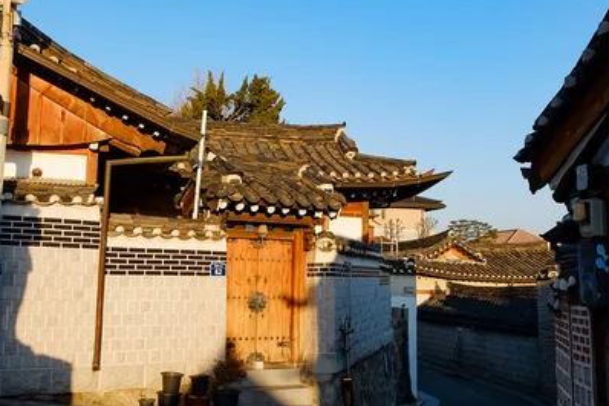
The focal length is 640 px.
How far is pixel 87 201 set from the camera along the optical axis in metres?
9.13

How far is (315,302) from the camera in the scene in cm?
1147

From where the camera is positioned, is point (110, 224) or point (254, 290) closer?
point (110, 224)

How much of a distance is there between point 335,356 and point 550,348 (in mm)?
14257

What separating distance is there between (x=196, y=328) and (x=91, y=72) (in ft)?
16.1

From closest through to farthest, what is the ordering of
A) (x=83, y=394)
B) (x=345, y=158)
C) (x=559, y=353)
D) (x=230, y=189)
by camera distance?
(x=559, y=353)
(x=83, y=394)
(x=230, y=189)
(x=345, y=158)

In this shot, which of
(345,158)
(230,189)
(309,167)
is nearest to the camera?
(230,189)

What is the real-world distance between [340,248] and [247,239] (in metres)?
1.82

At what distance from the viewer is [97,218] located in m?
9.29

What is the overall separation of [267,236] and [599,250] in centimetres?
662

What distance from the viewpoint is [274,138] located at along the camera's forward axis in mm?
17569

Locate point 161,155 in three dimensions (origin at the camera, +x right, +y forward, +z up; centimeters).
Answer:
(-269, 1186, 89)

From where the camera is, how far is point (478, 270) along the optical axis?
107ft

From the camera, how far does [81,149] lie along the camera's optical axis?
431 inches

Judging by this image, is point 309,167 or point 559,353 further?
point 309,167

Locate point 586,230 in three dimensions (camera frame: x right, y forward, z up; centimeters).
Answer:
(243, 576, -23)

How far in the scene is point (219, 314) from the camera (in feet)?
34.0

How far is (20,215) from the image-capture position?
876cm

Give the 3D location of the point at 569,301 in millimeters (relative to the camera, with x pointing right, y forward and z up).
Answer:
(2606, 6587, -960)

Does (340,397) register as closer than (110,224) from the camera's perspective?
No

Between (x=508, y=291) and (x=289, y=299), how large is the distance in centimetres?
2096

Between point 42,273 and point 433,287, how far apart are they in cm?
2614

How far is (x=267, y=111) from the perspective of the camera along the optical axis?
3290cm
